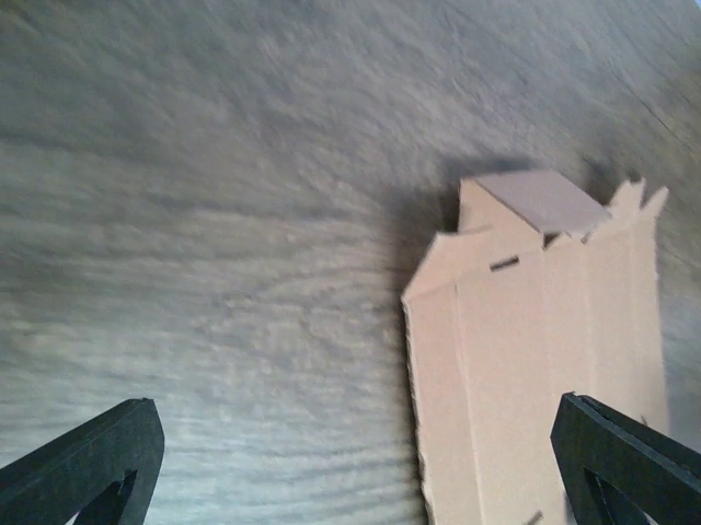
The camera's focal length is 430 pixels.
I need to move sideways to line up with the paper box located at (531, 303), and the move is 117 mm to the right.
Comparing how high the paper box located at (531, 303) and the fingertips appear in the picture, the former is higher.
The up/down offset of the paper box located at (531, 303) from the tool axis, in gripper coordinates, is 70 mm down.
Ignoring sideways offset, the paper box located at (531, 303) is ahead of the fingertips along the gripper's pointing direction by 176 mm.
